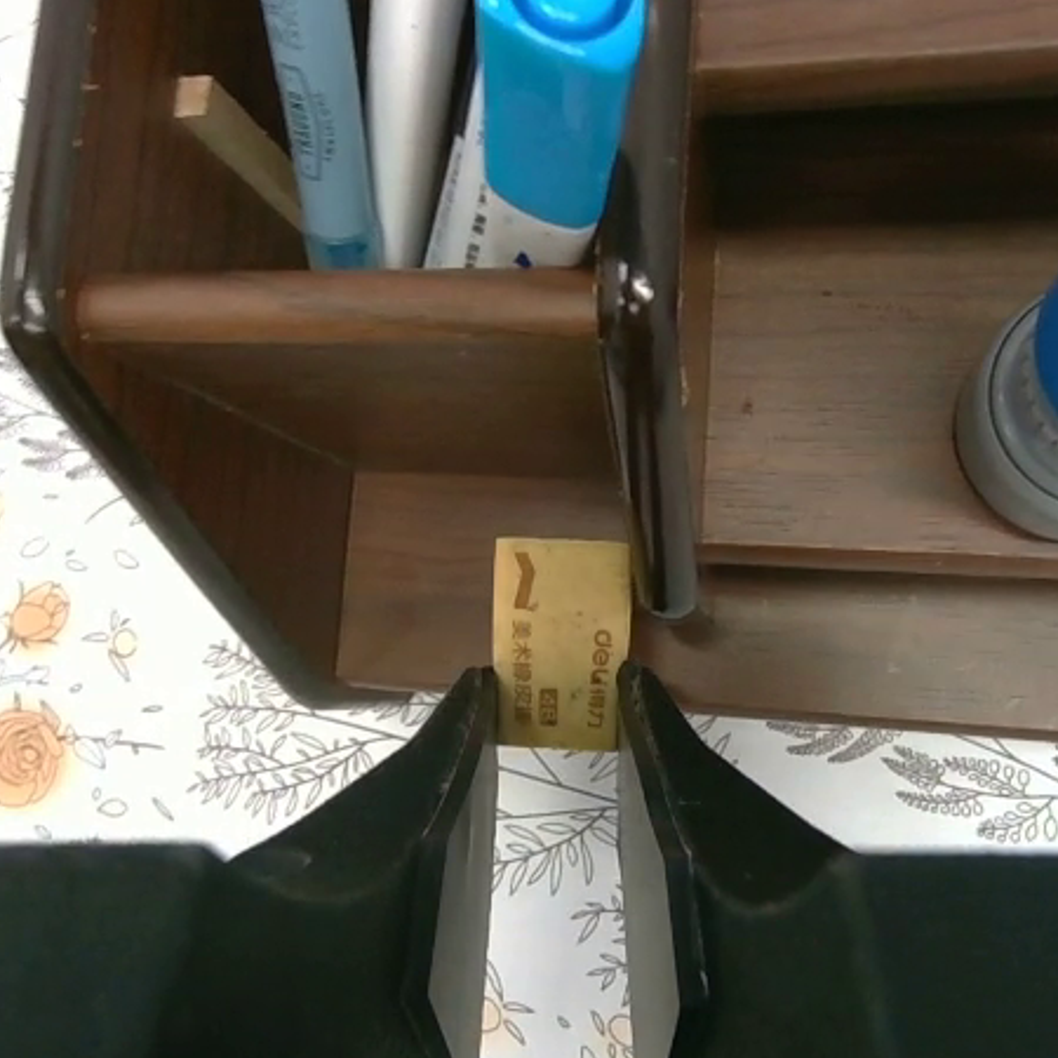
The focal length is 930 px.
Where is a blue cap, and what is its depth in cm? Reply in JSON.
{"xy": [556, 55], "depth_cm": 7.1}
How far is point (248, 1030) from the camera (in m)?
0.040
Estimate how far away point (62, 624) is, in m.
0.257
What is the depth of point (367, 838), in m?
0.081
